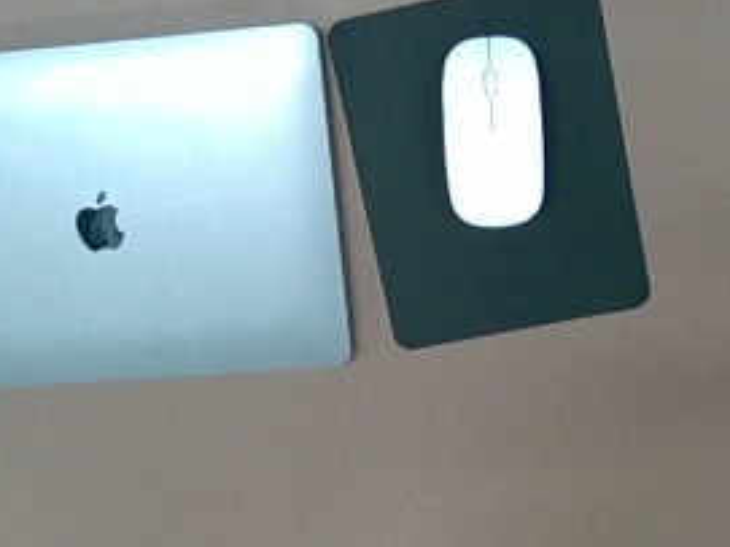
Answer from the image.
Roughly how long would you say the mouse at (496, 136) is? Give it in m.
My estimate is 0.113 meters.

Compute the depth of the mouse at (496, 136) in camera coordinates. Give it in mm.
623 millimeters.

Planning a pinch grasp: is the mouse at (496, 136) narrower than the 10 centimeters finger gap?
Yep

